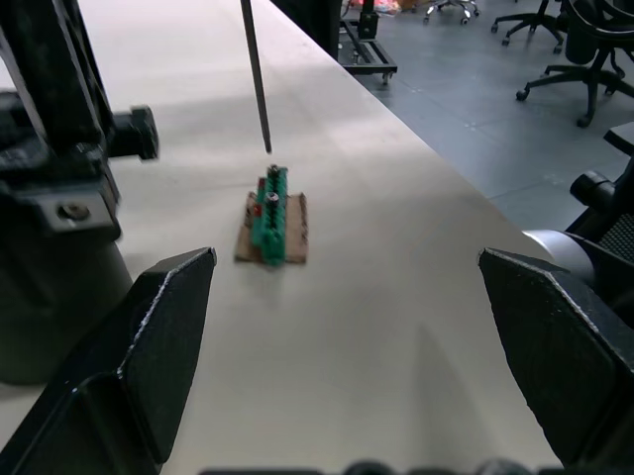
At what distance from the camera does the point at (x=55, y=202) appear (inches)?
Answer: 3.1
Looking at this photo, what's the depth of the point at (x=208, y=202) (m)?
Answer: 0.178
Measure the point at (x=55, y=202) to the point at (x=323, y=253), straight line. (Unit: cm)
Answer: 9.5
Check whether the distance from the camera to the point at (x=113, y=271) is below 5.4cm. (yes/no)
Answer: No.
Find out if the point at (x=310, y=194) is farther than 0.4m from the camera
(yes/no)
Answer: No.
